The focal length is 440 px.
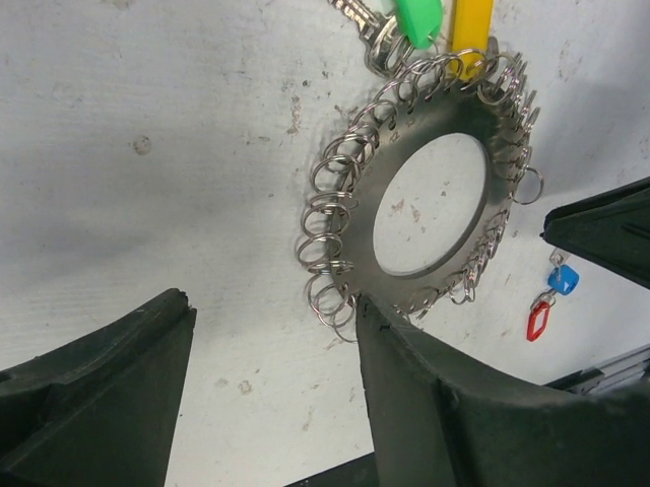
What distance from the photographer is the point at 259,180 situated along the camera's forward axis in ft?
0.600

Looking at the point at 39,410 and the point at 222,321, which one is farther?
the point at 222,321

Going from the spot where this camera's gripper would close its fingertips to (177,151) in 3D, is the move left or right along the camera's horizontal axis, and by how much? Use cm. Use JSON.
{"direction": "left", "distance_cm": 3.6}

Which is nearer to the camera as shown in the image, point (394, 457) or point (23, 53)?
point (394, 457)

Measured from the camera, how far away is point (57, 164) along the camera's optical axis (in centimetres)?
13.6

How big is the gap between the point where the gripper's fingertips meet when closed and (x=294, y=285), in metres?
0.074

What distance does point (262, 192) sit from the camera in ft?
0.610

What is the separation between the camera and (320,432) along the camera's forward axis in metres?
0.301

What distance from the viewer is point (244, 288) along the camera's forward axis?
0.205m

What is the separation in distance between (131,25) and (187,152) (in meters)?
0.045

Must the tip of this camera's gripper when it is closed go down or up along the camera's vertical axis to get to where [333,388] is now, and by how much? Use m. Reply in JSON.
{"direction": "down", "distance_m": 0.075}

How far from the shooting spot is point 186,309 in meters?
0.137

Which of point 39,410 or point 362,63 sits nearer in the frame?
point 39,410

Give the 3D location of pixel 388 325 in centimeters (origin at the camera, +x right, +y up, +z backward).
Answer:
(1.5, -2.0, -10.9)

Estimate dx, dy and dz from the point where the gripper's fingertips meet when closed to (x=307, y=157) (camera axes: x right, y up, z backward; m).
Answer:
(0.011, 0.056, -0.043)

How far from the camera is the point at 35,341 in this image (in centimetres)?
15.9

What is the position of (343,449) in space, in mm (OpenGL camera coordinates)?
(14, -156, -331)

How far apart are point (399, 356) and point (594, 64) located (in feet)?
0.879

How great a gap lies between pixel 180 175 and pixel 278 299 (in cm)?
8.6

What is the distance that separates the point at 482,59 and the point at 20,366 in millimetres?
222

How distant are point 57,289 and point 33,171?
1.81 inches

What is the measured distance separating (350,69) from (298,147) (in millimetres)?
38

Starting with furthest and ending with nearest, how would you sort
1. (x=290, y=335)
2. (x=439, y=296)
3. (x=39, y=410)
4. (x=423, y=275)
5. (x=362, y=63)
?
(x=439, y=296) → (x=423, y=275) → (x=290, y=335) → (x=362, y=63) → (x=39, y=410)

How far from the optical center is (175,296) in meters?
0.130

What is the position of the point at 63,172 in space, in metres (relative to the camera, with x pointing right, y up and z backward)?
(-0.087, 0.024, -0.139)

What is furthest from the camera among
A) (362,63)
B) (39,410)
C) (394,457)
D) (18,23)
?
(362,63)

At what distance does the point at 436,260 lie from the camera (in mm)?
280
